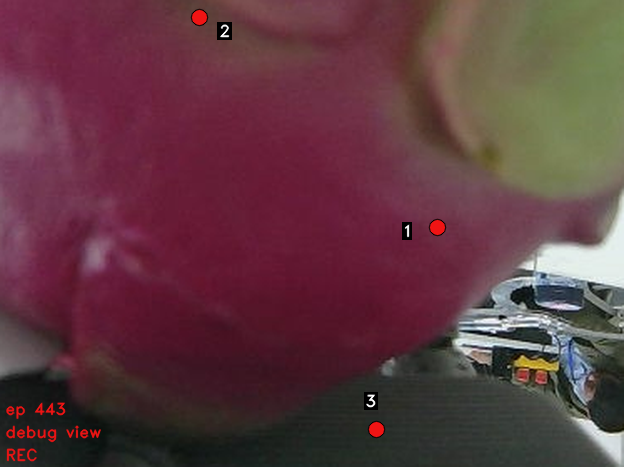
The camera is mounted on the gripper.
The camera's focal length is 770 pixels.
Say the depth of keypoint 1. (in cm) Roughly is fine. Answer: 7
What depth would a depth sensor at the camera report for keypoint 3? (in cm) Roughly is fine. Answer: 8
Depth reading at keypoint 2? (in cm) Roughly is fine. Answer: 6
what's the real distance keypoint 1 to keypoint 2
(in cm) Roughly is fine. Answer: 3
